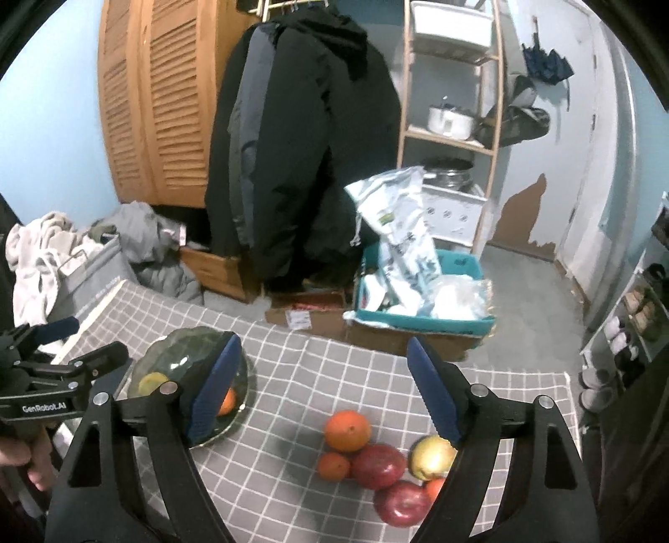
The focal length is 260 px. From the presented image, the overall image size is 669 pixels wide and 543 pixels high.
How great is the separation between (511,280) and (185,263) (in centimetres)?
169.2

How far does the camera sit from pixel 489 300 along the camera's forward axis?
49.1cm

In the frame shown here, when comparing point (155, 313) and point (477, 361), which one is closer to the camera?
point (155, 313)

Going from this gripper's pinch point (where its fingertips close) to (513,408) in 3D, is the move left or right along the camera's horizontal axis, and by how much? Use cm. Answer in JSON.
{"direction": "right", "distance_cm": 6.3}

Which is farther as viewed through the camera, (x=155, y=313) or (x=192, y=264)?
(x=192, y=264)

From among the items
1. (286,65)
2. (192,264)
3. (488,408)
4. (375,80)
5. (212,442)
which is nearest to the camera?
(488,408)

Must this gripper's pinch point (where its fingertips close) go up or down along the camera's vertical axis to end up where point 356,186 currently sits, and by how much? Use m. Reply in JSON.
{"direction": "up", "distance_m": 0.216}

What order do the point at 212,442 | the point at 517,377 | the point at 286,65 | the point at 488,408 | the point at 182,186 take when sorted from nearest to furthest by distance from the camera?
the point at 488,408 < the point at 212,442 < the point at 517,377 < the point at 286,65 < the point at 182,186

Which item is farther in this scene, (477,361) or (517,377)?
(477,361)

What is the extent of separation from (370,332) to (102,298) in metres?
0.73

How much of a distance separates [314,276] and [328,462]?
78.5 centimetres

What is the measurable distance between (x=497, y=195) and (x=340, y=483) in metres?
1.15

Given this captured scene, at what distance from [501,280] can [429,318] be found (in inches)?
39.75

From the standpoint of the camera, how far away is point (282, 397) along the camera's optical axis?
1.208 feet

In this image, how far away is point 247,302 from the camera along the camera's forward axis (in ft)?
3.42

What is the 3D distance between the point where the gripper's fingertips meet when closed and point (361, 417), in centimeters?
26.2

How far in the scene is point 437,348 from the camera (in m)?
0.60

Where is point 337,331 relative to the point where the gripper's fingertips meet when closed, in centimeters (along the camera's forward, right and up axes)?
(72.2, 4.5, -16.8)

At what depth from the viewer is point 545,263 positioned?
1319mm

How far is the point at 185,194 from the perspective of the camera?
2.650 ft

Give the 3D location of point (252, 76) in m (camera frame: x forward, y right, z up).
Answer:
(0.486, -0.174, 0.478)

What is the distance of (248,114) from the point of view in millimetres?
521

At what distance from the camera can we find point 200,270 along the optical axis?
102.0cm

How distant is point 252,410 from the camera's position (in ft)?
1.18

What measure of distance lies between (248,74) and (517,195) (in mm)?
1584

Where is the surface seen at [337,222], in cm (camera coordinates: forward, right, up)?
(66.2, 3.6, 12.3)

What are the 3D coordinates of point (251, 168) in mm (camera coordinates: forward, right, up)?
(584, -176, 252)
